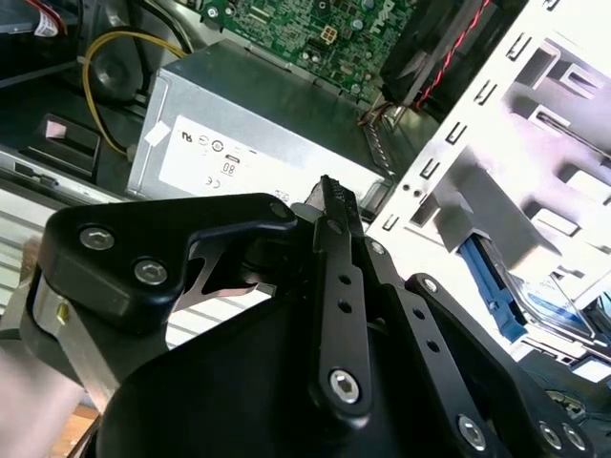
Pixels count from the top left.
Checking: how far is the point at column 552, row 303 from my camera right now, in m? A rough figure will do. Digits only.
=> 0.32
Please determine how far apart the point at column 552, row 303 and the point at column 357, row 344 are. Report lengths in m. A rough figure will do. Digits only.
=> 0.32
how far away is the point at column 509, row 407 from the camera in this shot
Report lengths in m. A rough figure will do. Digits only.
=> 0.08
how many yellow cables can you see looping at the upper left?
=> Just one
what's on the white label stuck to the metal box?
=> It has small dark printed text and certification-style symbols.
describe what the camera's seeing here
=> A black robotic gripper is held over an open computer case, with a metal power supply, a green circuit board, some wires and a blue plastic part in view.
